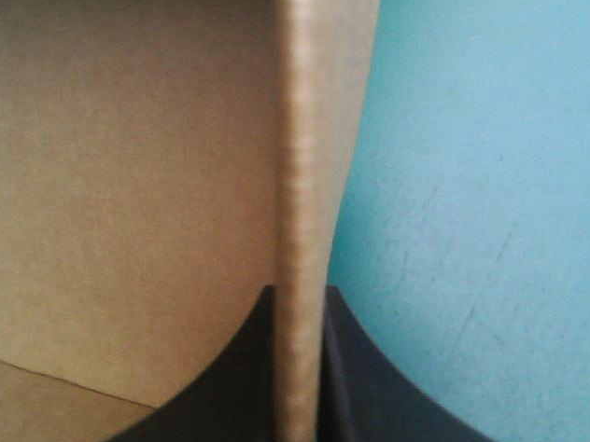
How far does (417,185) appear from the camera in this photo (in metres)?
0.269

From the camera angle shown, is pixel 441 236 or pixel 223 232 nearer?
pixel 223 232

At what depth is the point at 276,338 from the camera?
0.304ft

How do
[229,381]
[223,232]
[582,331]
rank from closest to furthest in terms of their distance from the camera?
[229,381] → [223,232] → [582,331]

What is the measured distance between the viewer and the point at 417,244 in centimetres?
26.4

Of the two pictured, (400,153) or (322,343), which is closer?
(322,343)

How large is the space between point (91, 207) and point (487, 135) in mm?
215

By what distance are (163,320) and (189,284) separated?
18 millimetres

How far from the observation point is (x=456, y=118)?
27.2cm

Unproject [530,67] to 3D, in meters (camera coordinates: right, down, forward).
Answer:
(0.139, -0.091, 0.270)

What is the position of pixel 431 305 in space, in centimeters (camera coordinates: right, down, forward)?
(7.5, 4.6, 25.7)

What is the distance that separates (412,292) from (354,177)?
0.074 meters

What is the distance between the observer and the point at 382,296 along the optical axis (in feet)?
0.859

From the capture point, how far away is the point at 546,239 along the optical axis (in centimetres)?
25.2

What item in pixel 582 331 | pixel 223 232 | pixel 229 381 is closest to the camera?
pixel 229 381

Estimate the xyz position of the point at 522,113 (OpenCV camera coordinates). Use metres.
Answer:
(0.131, -0.062, 0.266)

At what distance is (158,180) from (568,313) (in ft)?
0.708

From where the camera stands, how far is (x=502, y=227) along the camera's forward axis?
10.11 inches

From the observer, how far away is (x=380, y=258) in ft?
0.872

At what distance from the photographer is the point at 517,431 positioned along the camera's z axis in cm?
23.9

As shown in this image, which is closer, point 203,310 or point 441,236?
point 203,310

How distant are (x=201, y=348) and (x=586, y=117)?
240 mm

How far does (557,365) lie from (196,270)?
0.632ft
